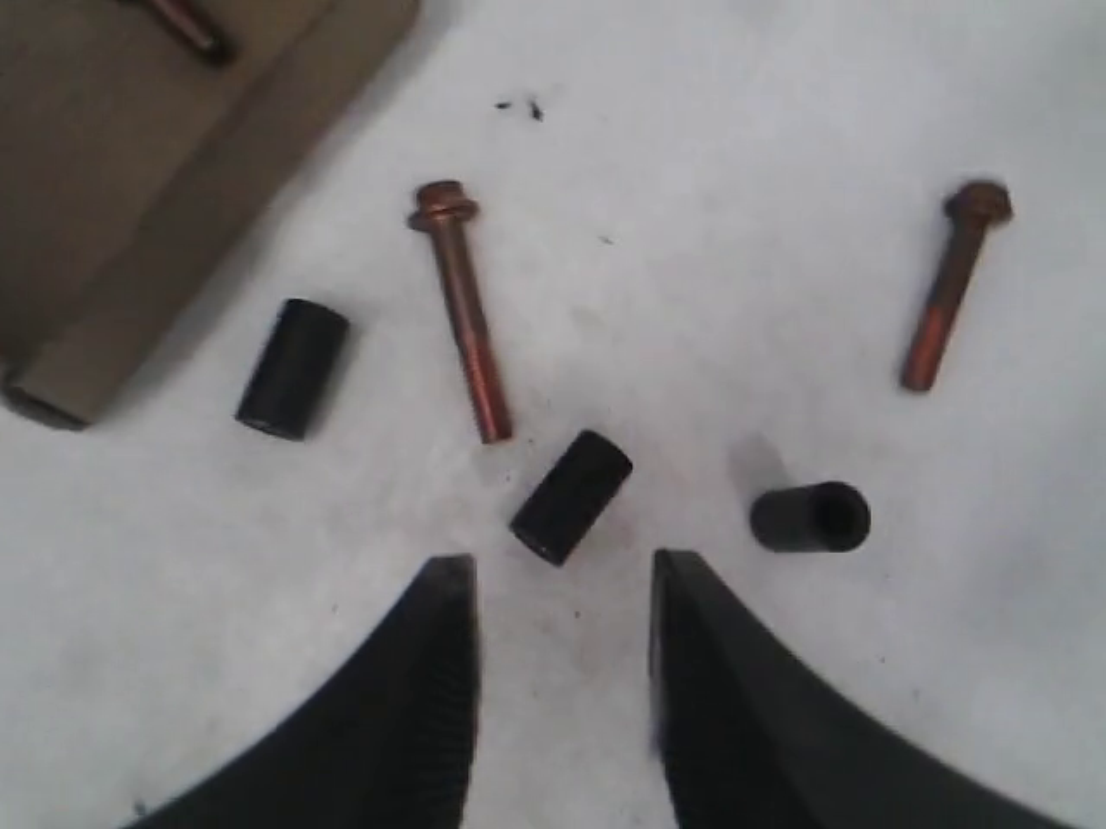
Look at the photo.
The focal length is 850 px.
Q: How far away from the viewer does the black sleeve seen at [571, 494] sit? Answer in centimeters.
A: 19.1 centimeters
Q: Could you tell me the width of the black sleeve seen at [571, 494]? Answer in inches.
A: 0.6 inches
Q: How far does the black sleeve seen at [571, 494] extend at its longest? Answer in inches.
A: 1.2 inches
